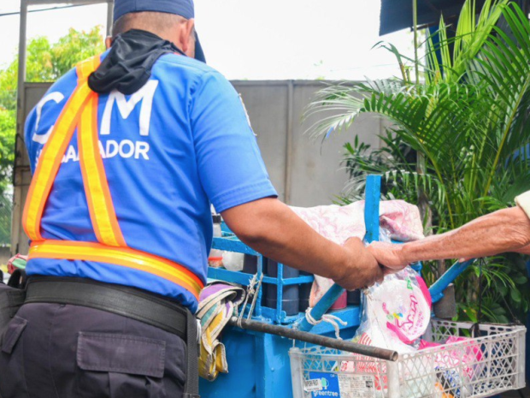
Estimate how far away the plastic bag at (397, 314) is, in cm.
270.9
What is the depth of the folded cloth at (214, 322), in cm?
247.9
